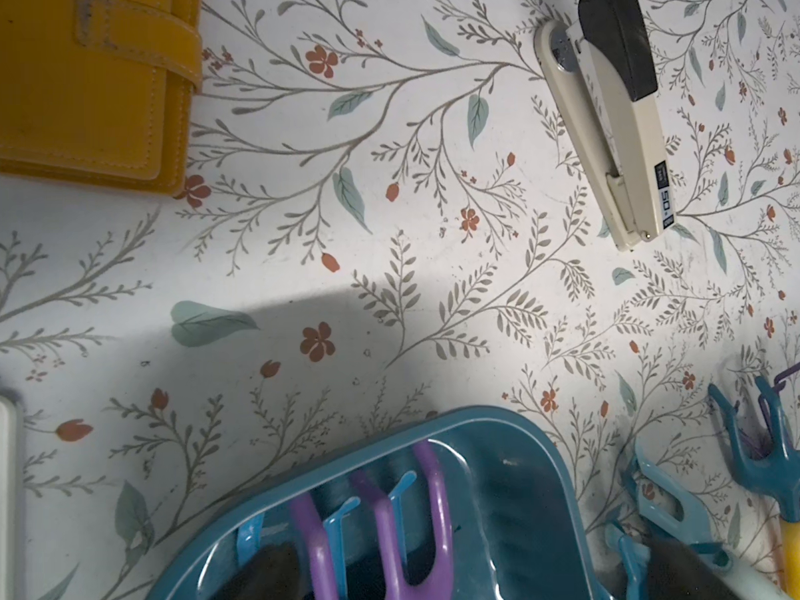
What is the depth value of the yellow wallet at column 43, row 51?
Approximately 15.5 cm.
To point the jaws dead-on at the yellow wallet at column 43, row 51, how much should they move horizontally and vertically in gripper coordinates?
Left by 14.7 cm / up by 9.4 cm.
